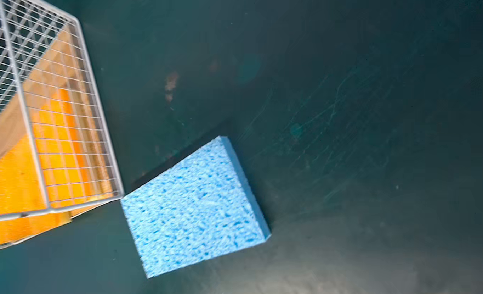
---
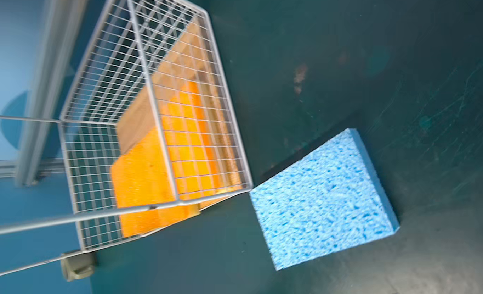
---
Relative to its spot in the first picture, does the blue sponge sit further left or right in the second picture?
right
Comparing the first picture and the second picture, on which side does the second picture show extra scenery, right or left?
left
